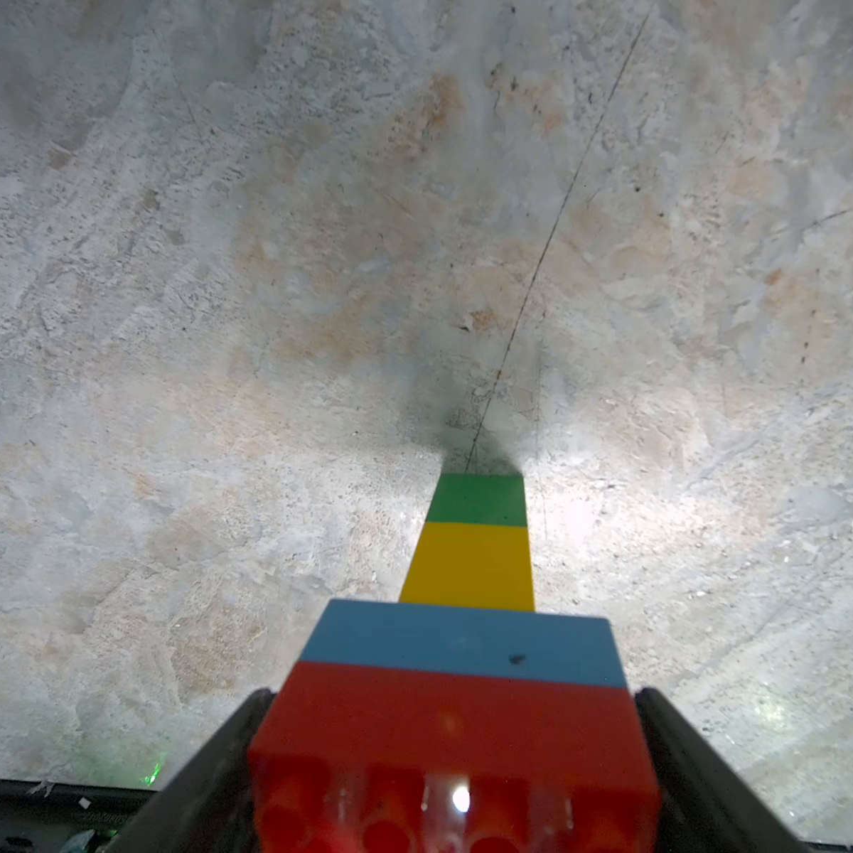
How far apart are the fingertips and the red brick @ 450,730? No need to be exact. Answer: About 2 cm.
